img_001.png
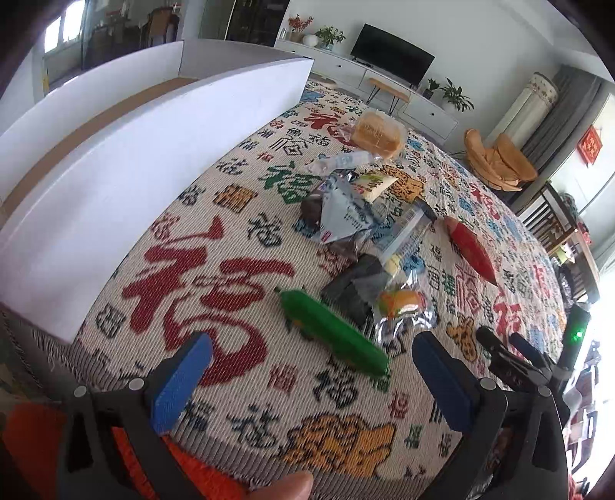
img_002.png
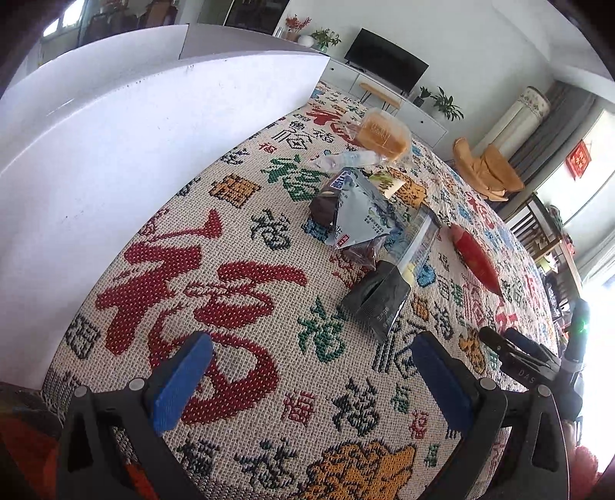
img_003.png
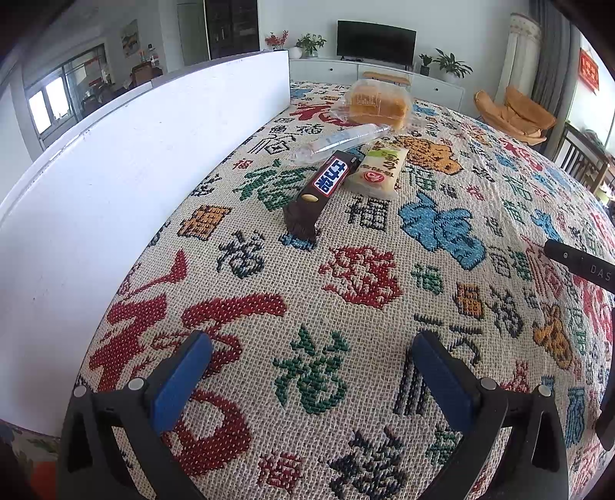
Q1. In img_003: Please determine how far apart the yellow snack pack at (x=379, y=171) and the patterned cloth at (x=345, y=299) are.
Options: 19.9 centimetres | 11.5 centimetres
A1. 11.5 centimetres

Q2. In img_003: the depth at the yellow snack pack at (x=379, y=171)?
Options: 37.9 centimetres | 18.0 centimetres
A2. 18.0 centimetres

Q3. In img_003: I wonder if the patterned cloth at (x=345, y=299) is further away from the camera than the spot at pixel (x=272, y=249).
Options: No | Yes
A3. No

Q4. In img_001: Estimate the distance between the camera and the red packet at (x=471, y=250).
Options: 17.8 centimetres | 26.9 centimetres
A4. 26.9 centimetres

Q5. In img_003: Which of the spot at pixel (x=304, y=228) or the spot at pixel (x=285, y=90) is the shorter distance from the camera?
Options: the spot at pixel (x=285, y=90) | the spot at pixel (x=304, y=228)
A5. the spot at pixel (x=304, y=228)

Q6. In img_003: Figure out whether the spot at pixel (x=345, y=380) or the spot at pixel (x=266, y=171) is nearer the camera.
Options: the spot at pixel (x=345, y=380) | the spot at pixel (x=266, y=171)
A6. the spot at pixel (x=345, y=380)

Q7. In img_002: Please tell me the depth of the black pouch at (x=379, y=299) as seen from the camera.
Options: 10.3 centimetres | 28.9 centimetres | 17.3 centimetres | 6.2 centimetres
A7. 17.3 centimetres

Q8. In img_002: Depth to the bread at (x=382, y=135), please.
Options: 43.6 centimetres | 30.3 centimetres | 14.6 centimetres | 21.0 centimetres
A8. 30.3 centimetres

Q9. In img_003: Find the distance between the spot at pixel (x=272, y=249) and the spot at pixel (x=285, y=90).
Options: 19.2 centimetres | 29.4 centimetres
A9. 29.4 centimetres

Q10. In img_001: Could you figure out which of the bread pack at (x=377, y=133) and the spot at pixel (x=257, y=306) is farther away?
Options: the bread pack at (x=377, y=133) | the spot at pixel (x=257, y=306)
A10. the bread pack at (x=377, y=133)

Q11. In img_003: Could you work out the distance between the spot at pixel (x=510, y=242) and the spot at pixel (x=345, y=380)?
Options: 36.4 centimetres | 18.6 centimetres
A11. 18.6 centimetres

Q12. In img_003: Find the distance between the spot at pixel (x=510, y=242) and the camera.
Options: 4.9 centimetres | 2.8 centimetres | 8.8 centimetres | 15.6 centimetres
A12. 15.6 centimetres

